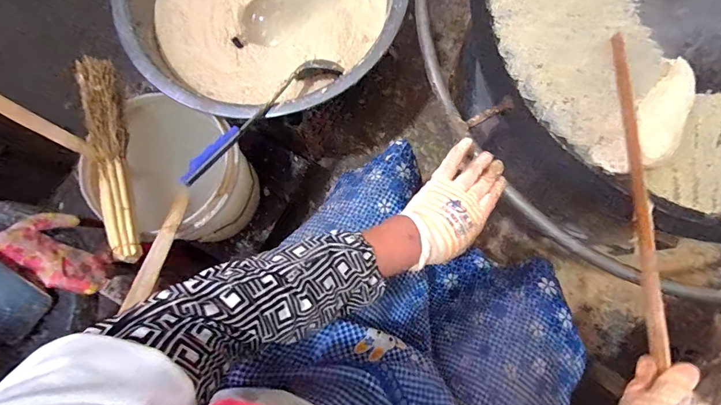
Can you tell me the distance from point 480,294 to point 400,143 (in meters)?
0.246

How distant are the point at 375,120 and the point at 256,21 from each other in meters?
0.401

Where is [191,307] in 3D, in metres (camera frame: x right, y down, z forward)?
(-0.127, 0.080, 0.291)

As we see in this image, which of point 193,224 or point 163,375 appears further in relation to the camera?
point 193,224

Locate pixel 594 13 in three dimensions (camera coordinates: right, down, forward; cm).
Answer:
(31.0, -24.9, 50.3)

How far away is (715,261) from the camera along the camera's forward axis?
3.101 feet

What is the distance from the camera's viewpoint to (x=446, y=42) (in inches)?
43.20

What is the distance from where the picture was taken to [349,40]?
75.7cm

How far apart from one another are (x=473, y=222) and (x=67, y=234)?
1.819 feet

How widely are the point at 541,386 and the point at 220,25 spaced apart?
804 millimetres

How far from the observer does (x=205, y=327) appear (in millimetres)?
293

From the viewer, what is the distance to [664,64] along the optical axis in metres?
0.483

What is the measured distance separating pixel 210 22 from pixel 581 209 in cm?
76.4

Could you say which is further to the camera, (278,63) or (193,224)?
(278,63)

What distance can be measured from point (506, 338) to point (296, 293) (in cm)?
28.5

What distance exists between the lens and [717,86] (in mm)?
475

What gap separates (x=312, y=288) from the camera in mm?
354

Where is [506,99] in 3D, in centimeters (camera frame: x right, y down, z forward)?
(19.5, -13.6, 50.8)

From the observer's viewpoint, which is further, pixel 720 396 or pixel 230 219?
pixel 230 219

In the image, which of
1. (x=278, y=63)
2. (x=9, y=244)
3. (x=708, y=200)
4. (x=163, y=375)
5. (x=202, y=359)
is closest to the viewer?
(x=163, y=375)

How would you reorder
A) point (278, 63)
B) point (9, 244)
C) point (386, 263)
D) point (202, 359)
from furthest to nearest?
point (278, 63)
point (9, 244)
point (386, 263)
point (202, 359)

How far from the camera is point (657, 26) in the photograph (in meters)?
0.495

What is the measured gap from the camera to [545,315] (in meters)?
0.491
